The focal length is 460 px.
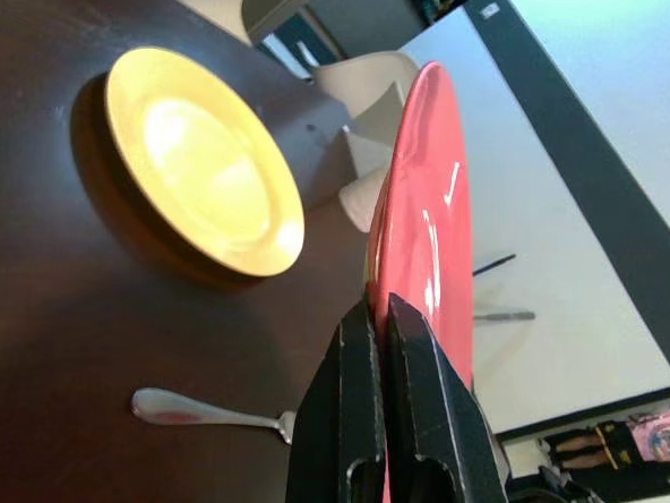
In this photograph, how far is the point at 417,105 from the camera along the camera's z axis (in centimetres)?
15.8

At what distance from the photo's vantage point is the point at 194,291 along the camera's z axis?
0.312 meters

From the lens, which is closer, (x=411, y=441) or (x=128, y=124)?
(x=411, y=441)

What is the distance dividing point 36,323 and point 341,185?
47.5cm

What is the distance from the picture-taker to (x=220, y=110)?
442 millimetres

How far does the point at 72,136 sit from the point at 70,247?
0.079 metres

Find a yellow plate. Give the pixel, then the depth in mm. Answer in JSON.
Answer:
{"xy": [203, 161], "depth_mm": 391}

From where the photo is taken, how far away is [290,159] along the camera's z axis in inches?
21.82

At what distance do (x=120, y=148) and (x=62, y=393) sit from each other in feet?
0.505

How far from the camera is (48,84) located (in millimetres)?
286

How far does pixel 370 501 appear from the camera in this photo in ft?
0.214

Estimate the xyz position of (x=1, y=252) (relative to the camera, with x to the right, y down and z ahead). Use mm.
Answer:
(-160, 0, 220)

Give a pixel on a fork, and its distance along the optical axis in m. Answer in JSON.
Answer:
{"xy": [211, 411], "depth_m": 0.280}

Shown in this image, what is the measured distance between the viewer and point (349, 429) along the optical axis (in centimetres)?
6.9

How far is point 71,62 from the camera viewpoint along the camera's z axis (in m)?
0.310

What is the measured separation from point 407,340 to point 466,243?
6.50 inches

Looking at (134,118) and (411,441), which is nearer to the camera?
(411,441)

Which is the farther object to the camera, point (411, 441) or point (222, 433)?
point (222, 433)

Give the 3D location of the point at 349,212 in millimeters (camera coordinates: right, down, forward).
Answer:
(18, -53, 625)
